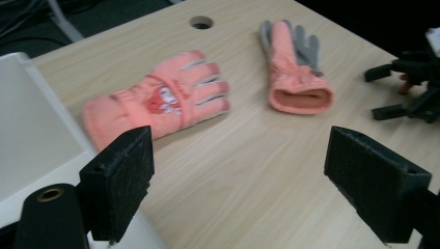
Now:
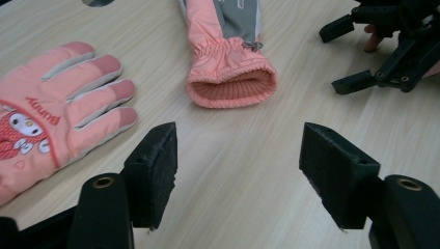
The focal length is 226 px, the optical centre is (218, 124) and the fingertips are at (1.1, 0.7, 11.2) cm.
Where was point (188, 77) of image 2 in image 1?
[273, 86]
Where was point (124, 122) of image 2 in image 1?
[223, 108]
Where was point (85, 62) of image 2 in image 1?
[203, 64]
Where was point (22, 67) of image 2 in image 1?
[169, 60]
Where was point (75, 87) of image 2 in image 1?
[197, 79]
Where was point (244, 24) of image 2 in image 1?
[311, 58]
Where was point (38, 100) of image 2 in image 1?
[178, 82]
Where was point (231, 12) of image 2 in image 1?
[302, 49]
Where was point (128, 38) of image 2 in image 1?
[222, 54]
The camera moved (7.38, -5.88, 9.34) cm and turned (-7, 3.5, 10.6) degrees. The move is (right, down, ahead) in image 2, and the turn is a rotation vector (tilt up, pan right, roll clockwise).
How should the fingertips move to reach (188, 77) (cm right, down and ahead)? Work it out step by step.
In image 1: (273, 86)
Lens distortion: small
With the camera's turn undone = (273, 86) rotated by (7, -3.5, -10.6) degrees = (249, 49)
Parallax in x = 249 - 188 = 61 px
Pixels from centre = 249 - 218 = 31 px
Depth = (focal length × move right - pixels from centre × move ahead) / parallax = (226 × 7.38 - 31 × 9.34) / 61 = (1667.88 - 289.54) / 61 = 1378.34 / 61 = 22.6 cm
Right of the camera = (x - centre x) × depth / focal length = (188 - 218) × 22.6 / 226 = -3.0 cm
Down from the camera = (y - centre y) × depth / focal length = (77 - 124) × 22.6 / 226 = -4.7 cm
From the fingertips = (right, down, depth) - fingertips = (-3.0, -4.7, 22.6) - (1.1, 0.7, 11.2) = (-4.1, -5.4, 11.4) cm
If I closed now, would that point be between the fingertips? no
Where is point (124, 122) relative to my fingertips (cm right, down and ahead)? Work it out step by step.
In image 1: (223, 108)
Lens distortion: small
With the camera's turn undone = (223, 108) rotated by (7, -3.5, -10.6) degrees = (204, 81)
Parallax in x = 204 - 124 = 80 px
Pixels from centre = 204 - 218 = -14 px
Depth = (focal length × move right - pixels from centre × move ahead) / parallax = (226 × 7.38 - (-14) × 9.34) / 80 = (1667.88 - (-130.76)) / 80 = 1798.64 / 80 = 22.5 cm
Right of the camera ≈ -9.5 cm
Down from the camera ≈ -0.1 cm
From the fingertips = (right, down, depth) - fingertips = (-9.5, -0.1, 22.5) - (1.1, 0.7, 11.2) = (-10.6, -0.8, 11.3) cm
If I closed now, would that point be between the fingertips? no
